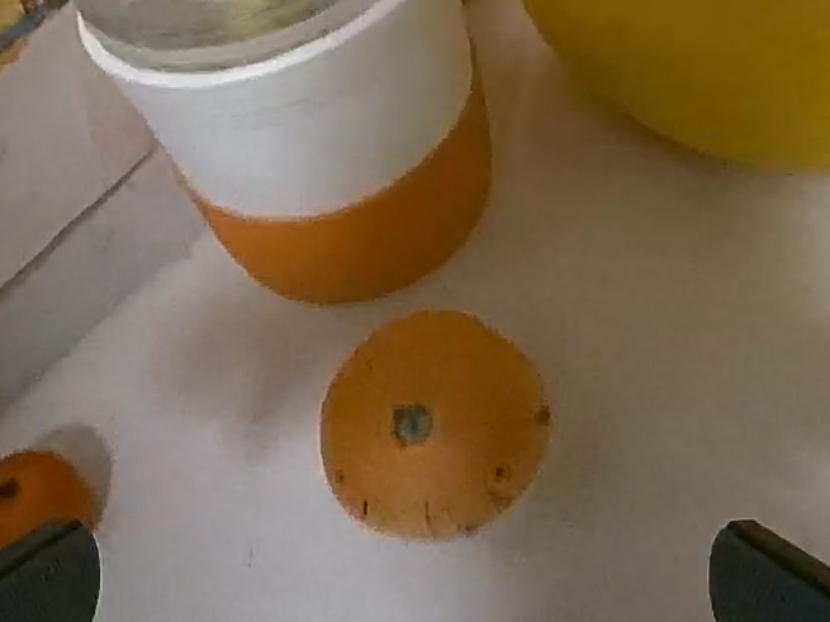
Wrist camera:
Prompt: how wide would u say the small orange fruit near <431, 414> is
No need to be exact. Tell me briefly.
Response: 4 cm

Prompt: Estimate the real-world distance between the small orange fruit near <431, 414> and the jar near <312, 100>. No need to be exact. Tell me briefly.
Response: Just about 6 cm.

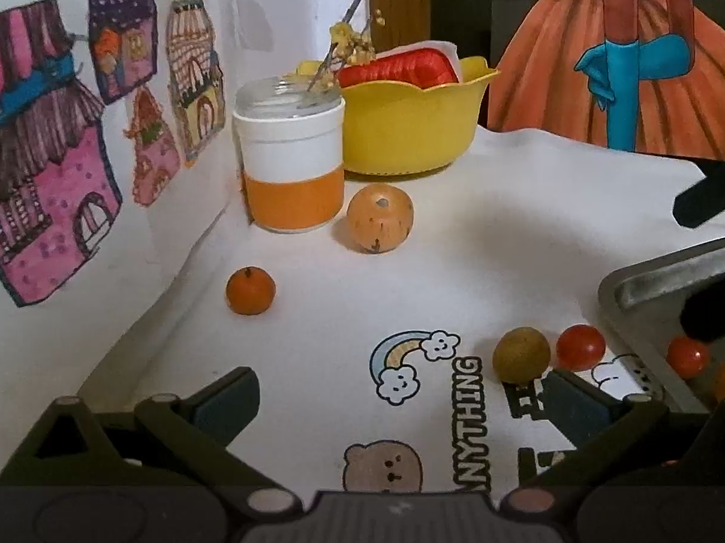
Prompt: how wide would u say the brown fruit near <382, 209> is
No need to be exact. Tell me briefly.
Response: 4 cm

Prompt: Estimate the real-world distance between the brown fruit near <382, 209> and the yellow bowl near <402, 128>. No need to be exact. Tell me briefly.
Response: Just about 10 cm.

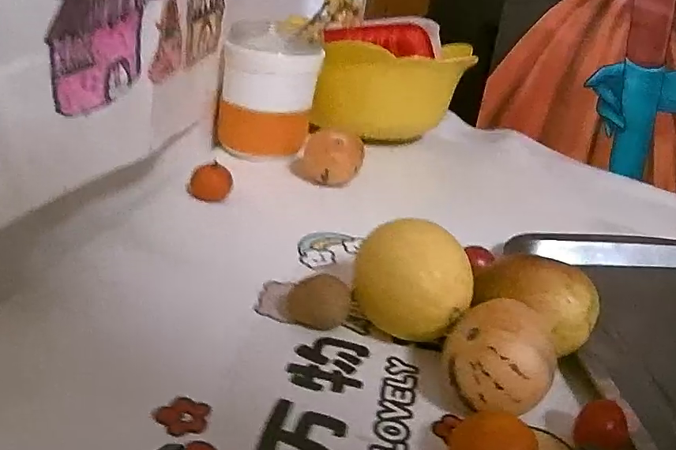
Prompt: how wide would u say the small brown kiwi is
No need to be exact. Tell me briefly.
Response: 3 cm

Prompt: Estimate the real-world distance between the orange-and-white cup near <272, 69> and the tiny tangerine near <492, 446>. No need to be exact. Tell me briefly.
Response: Just about 34 cm.

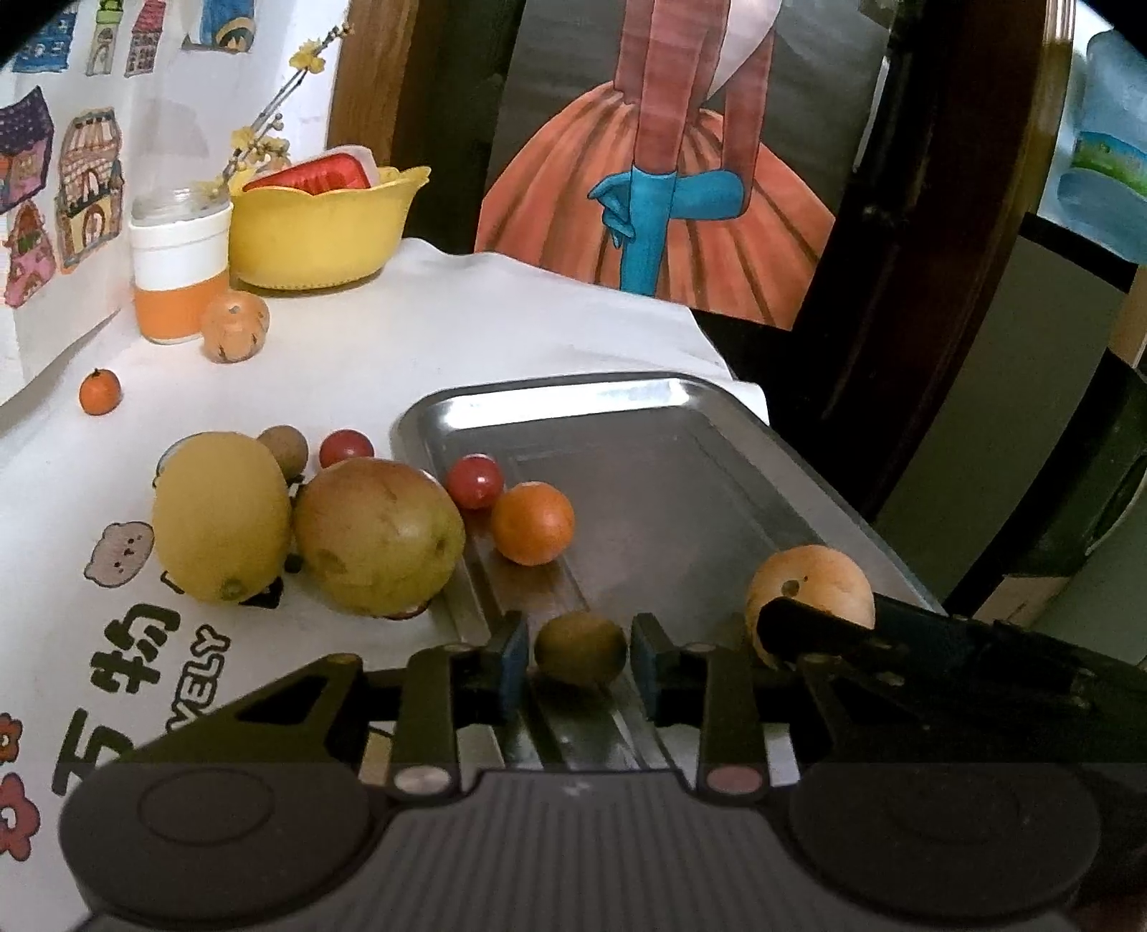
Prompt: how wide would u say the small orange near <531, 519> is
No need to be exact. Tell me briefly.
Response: 3 cm

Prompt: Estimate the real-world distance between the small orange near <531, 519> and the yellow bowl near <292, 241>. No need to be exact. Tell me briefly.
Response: Just about 32 cm.

